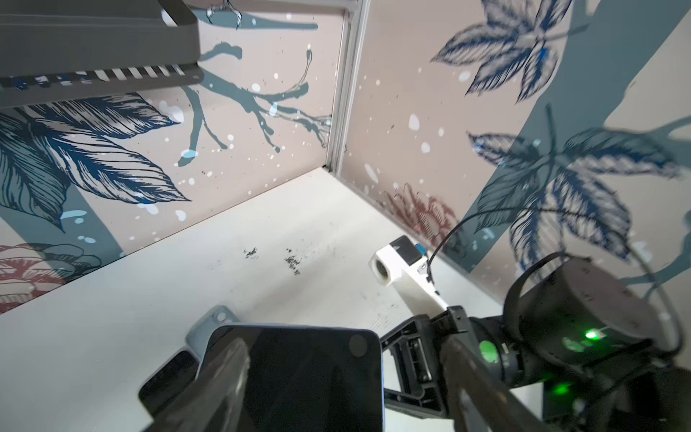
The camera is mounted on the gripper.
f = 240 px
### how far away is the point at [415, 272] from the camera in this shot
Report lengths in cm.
24.4cm from the camera.

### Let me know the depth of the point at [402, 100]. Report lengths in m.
About 0.570m.

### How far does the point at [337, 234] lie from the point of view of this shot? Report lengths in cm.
Estimated at 60.1cm.

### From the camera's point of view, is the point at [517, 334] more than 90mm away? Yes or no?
Yes

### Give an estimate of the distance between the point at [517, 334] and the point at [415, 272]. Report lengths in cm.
Somewhere around 9.3cm.

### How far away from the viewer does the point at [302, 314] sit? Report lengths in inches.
Depth: 17.8in.

